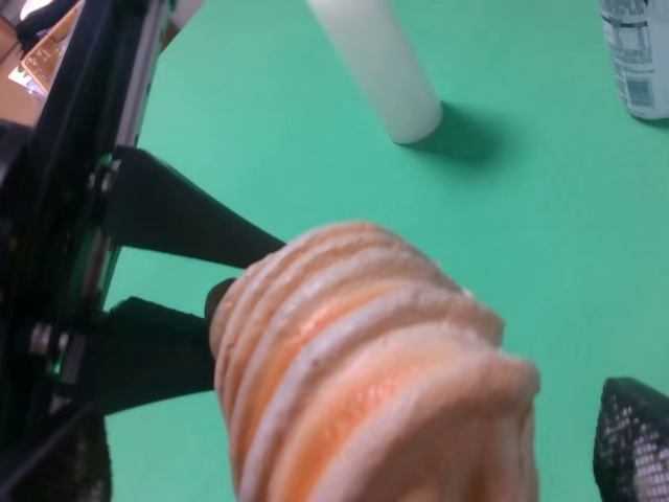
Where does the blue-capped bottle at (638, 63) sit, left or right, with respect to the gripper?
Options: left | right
right
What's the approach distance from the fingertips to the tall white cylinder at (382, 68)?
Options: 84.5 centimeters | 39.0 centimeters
39.0 centimeters
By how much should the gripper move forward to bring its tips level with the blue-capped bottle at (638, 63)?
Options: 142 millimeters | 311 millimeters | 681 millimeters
311 millimeters
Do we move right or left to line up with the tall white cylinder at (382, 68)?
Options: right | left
right
